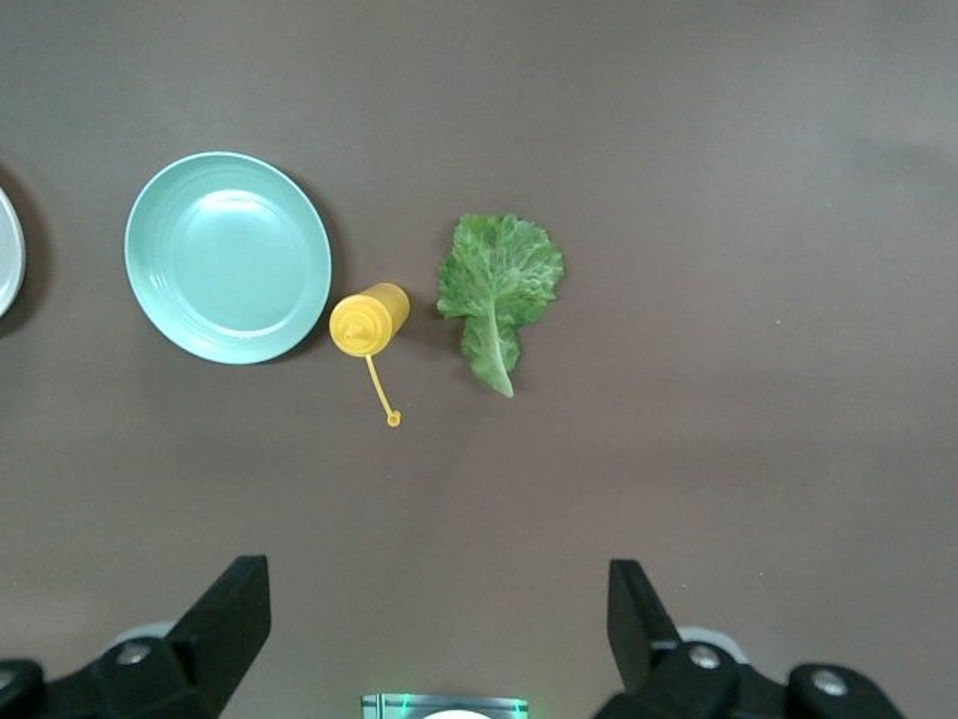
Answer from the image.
Horizontal and vertical move so the jaws point at the green lettuce leaf @ (500, 273) (meters)?

0.031 metres right, 0.098 metres up

Looking at the image, is the yellow squeeze bottle @ (367, 318) situated on the gripper's left or right?

left

How much more forward travel do the fingers need to be level with the yellow squeeze bottle @ (367, 318) (meters)?

0.274 metres

With 0.6 metres more along my pointing direction, would I still be short of the green lettuce leaf @ (500, 273)? Return a boolean.

false

